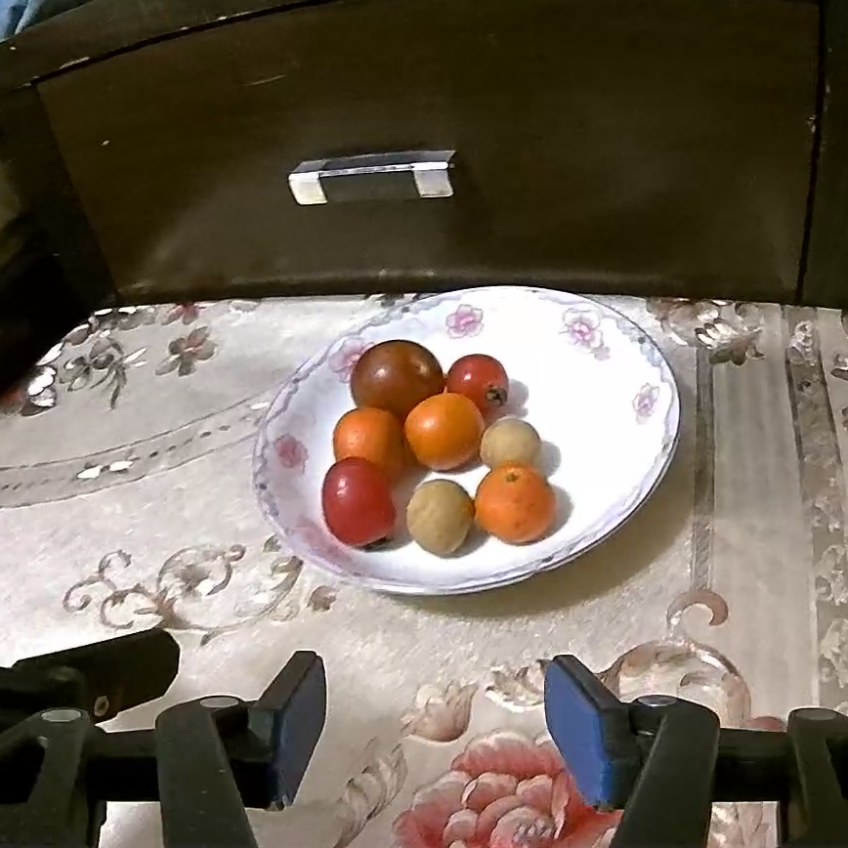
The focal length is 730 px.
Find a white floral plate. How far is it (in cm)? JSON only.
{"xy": [612, 354], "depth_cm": 31.7}
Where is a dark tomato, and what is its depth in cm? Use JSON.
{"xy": [397, 375], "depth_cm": 31.0}
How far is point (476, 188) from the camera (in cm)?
35.2
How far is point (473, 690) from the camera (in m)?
0.25
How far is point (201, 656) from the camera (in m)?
0.28
